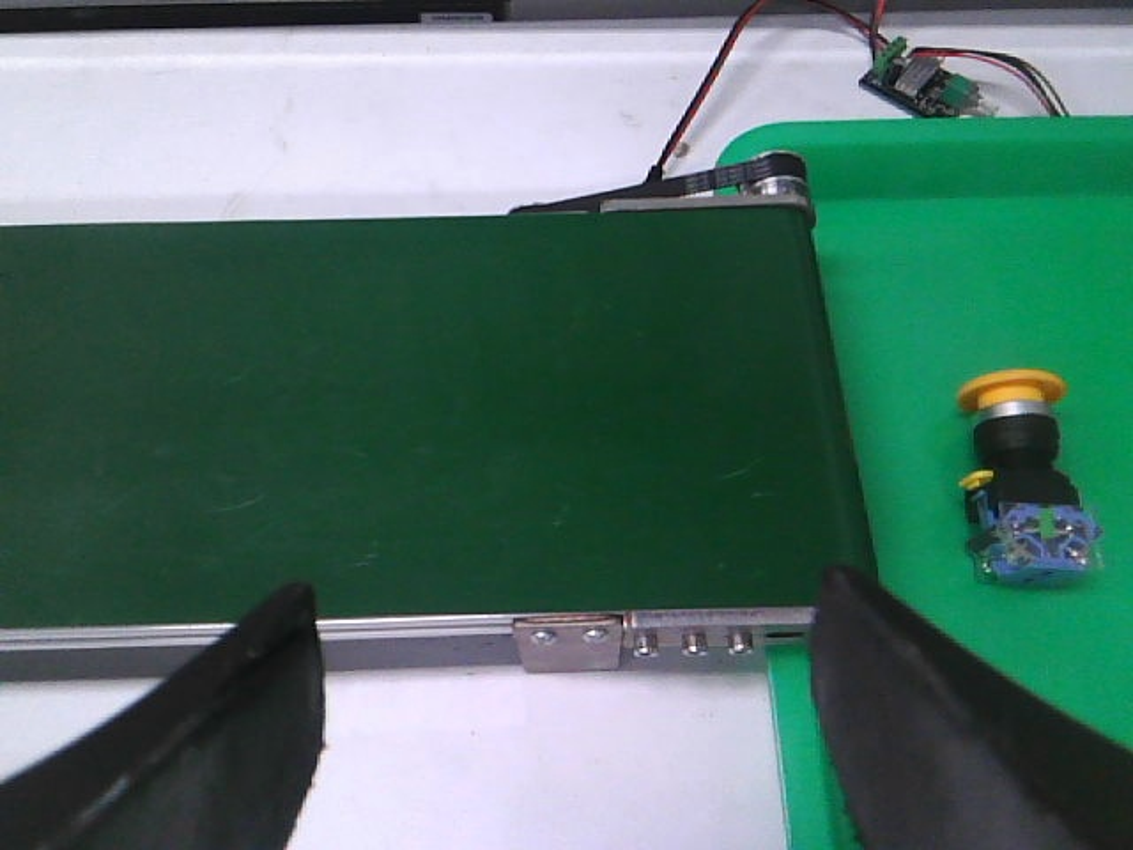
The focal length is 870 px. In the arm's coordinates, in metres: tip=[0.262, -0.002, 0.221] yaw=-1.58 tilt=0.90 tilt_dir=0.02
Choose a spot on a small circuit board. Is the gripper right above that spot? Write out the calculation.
Small circuit board: pixel (919, 77)
Spot straight below the gripper: (611, 816)
Offset right in the image: about 0.163 m
Offset up in the image: about 0.319 m
Image right, in the arm's axes = (cos(yaw), sin(yaw)) = (cos(-1.58), sin(-1.58)) = (-0.009, -1.000)
Image up, in the arm's axes = (-sin(yaw), cos(yaw)) = (1.000, -0.009)
Move = offset right * image right + offset up * image up = 0.163 * (-0.009, -1.000) + 0.319 * (1.000, -0.009) = (0.318, -0.166) m
New position = tip + move = (0.262, -0.002) + (0.318, -0.166) = (0.580, -0.168) m
Length of the move = sqrt(0.318^2 + (-0.166)^2) = 0.359 m
Lined up (within 0.02 m)? 0.359 >= 0.02, so no
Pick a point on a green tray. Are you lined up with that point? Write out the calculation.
Green tray: pixel (939, 317)
Spot straight below the gripper: (611, 816)
Offset right in the image: about 0.148 m
Offset up in the image: about 0.189 m
Image right, in the arm's axes = (cos(yaw), sin(yaw)) = (cos(-1.58), sin(-1.58)) = (-0.009, -1.000)
Image up, in the arm's axes = (-sin(yaw), cos(yaw)) = (1.000, -0.009)
Move = offset right * image right + offset up * image up = 0.148 * (-0.009, -1.000) + 0.189 * (1.000, -0.009) = (0.188, -0.150) m
New position = tip + move = (0.262, -0.002) + (0.188, -0.150) = (0.450, -0.152) m
Length of the move = sqrt(0.188^2 + (-0.150)^2) = 0.241 m
Lined up (within 0.02 m)? 0.241 >= 0.02, so no
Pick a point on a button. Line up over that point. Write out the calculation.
Button: pixel (1022, 482)
Spot straight below the gripper: (611, 816)
Offset right in the image: about 0.149 m
Offset up in the image: about 0.101 m
Image right, in the arm's axes = (cos(yaw), sin(yaw)) = (cos(-1.58), sin(-1.58)) = (-0.009, -1.000)
Image up, in the arm's axes = (-sin(yaw), cos(yaw)) = (1.000, -0.009)
Move = offset right * image right + offset up * image up = 0.149 * (-0.009, -1.000) + 0.101 * (1.000, -0.009) = (0.100, -0.150) m
New position = tip + move = (0.262, -0.002) + (0.100, -0.150) = (0.362, -0.152) m
Length of the move = sqrt(0.100^2 + (-0.150)^2) = 0.180 m
Lined up before moving (within 0.02 m)? 0.180 >= 0.02, so no
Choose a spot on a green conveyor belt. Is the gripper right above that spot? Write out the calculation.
Green conveyor belt: pixel (408, 415)
Spot straight below the gripper: (611, 816)
Offset right in the image: about -0.059 m
Offset up in the image: about 0.110 m
Image right, in the arm's axes = (cos(yaw), sin(yaw)) = (cos(-1.58), sin(-1.58)) = (-0.009, -1.000)
Image up, in the arm's axes = (-sin(yaw), cos(yaw)) = (1.000, -0.009)
Move = offset right * image right + offset up * image up = -0.059 * (-0.009, -1.000) + 0.110 * (1.000, -0.009) = (0.111, 0.058) m
New position = tip + move = (0.262, -0.002) + (0.111, 0.058) = (0.373, 0.056) m
Length of the move = sqrt(0.111^2 + 0.058^2) = 0.125 m
Lined up (within 0.02 m)? 0.125 >= 0.02, so no
